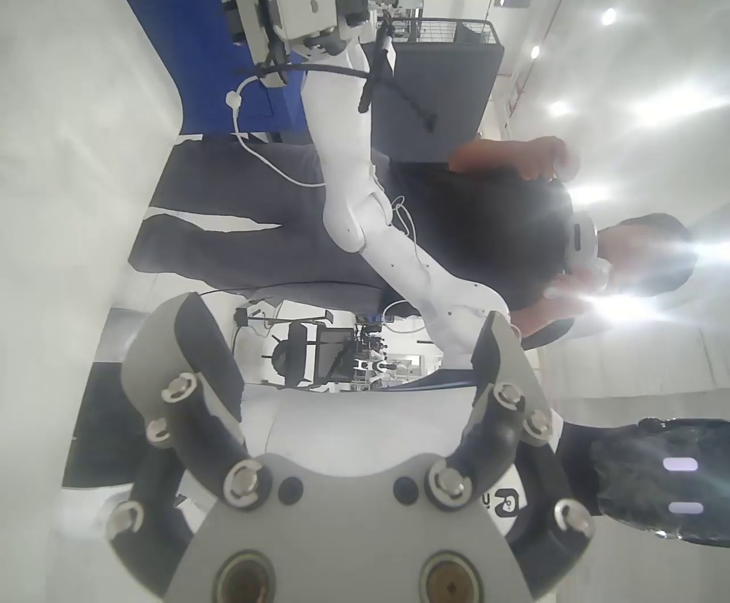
please estimate depth for pixel (109, 396)
I need it in m.
approx. 0.720 m
For this image, is pixel (588, 495) less than 0.23 m away from the camera?
no
distance from camera to pixel (170, 402) (m)?
approx. 0.072 m
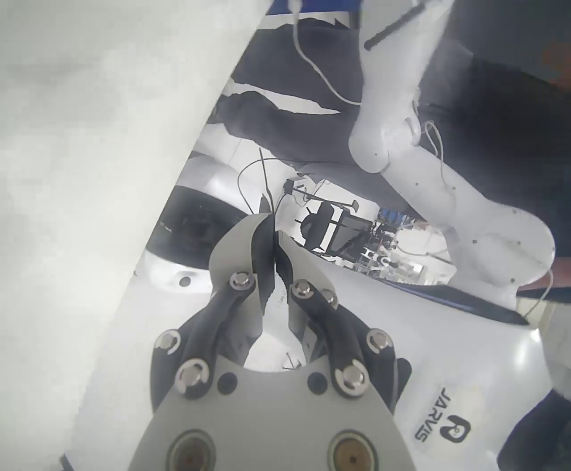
please estimate depth for pixel (266, 162)
I need it in m.
approx. 1.592 m
For this image, is pixel (79, 444) less than 0.6 m away from the camera?
no
distance from camera to pixel (306, 224) (m)?
approx. 2.074 m
